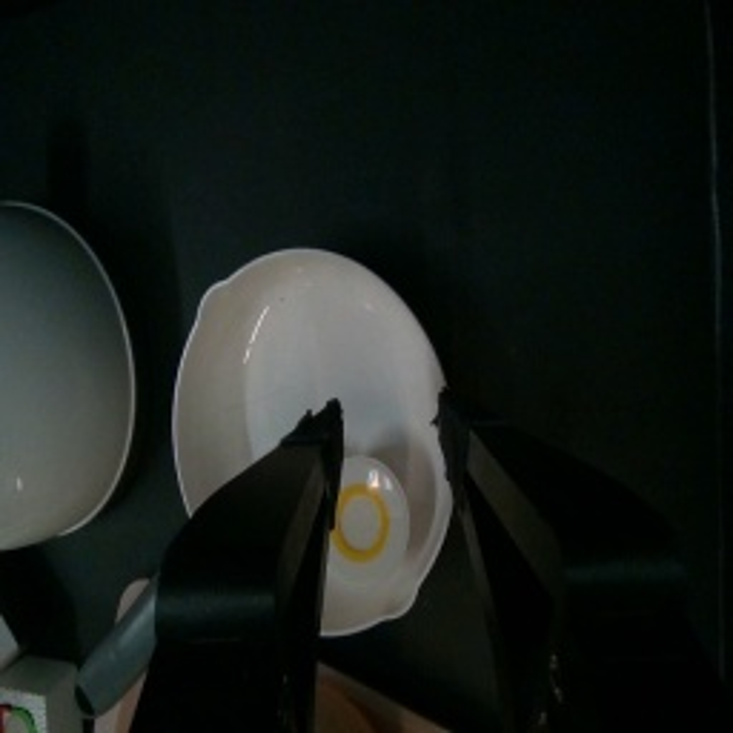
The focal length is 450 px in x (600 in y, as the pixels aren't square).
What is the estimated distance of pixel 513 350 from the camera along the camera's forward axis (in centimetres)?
18.2

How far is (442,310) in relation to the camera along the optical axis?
18.7 cm

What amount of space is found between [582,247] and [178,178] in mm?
176

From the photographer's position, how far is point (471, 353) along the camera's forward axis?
186 millimetres

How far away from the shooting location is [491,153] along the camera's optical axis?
0.178 m

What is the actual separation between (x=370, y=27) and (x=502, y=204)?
7.7 cm

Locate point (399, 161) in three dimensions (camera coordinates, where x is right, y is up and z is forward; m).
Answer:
(0.013, 0.062, 0.185)

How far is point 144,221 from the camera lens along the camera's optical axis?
0.696 feet

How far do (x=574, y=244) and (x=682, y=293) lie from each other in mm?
42

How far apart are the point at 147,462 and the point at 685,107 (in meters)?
0.258

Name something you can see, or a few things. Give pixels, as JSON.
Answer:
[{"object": "whitish-cream shallow pan", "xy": [302, 387]}]

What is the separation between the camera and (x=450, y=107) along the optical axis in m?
0.179

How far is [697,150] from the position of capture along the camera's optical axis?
16.4 centimetres

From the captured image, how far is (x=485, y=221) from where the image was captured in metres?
0.180

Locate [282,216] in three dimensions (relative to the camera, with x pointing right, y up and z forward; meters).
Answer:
(-0.038, 0.049, 0.197)
